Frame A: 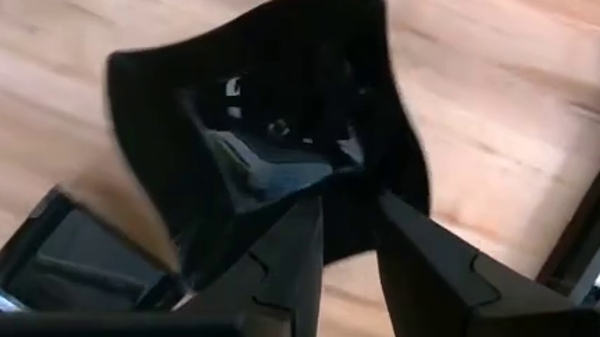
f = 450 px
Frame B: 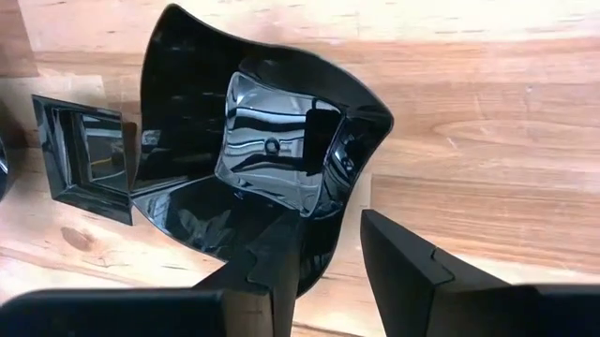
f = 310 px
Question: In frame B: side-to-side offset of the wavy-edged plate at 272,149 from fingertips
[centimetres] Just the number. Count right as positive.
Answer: -2.4

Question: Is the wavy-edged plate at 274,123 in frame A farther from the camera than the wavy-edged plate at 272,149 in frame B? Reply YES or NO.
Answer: YES.

